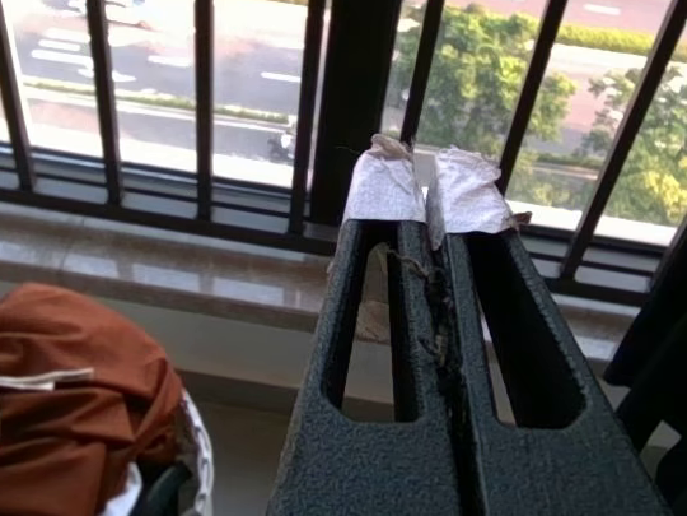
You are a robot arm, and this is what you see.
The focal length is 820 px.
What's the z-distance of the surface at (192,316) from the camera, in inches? Approximately 47.8 in.
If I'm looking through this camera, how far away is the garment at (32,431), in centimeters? Approximately 81.4 cm.
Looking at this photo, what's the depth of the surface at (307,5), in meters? Approximately 0.965 m.
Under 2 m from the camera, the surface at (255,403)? Yes.
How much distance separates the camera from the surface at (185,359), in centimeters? Approximately 129.8 cm.
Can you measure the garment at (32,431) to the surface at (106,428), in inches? Approximately 2.7 in.
